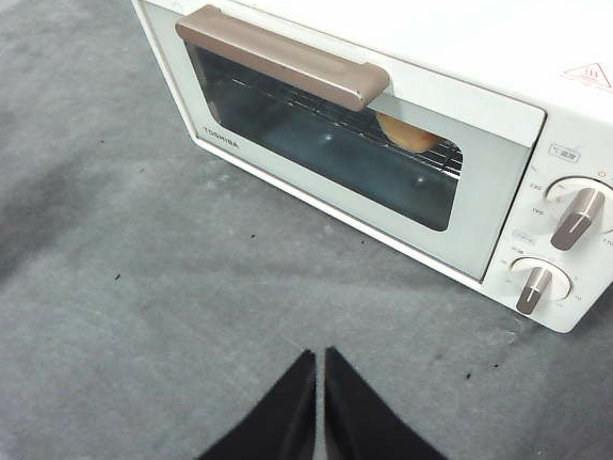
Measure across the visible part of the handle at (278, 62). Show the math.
True size: about 2.4 cm
Opposite edges: (274, 77), (287, 39)
Size in pixels = sqrt((287 - 274)^2 + (77 - 39)^2) = 40 px
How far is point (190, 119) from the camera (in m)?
0.451
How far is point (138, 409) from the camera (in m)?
0.362
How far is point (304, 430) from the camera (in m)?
0.095
